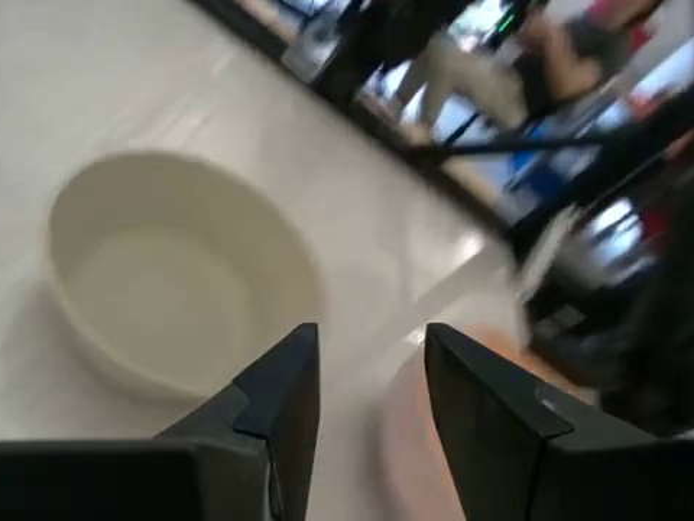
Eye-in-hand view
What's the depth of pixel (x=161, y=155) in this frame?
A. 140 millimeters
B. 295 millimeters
B. 295 millimeters
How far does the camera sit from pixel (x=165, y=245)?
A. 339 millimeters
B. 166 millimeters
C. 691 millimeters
A. 339 millimeters
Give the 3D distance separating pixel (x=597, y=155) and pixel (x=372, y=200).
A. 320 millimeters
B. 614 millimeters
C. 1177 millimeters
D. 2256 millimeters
A. 320 millimeters
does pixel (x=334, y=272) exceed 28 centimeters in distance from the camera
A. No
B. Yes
B. Yes
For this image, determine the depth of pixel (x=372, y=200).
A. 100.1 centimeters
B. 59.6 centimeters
B. 59.6 centimeters
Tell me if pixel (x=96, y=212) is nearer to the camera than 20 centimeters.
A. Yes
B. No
B. No
